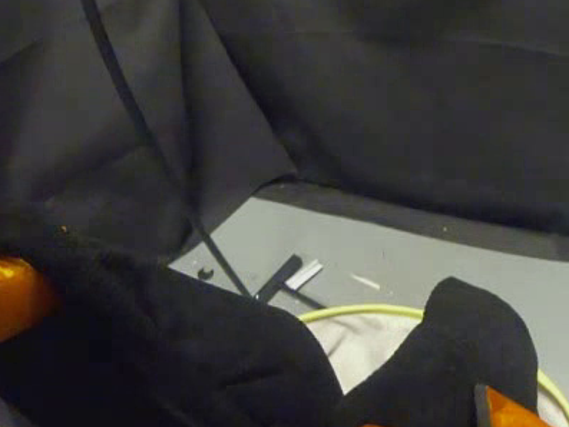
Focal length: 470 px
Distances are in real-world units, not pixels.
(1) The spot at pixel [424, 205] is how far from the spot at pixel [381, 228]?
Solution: About 130 millimeters apart.
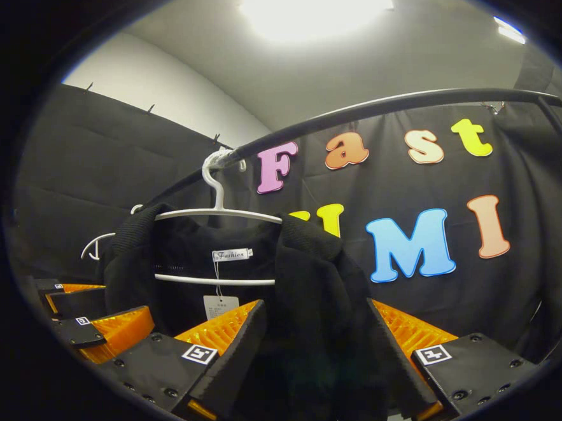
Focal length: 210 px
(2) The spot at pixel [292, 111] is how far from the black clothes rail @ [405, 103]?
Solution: About 2473 millimeters apart.
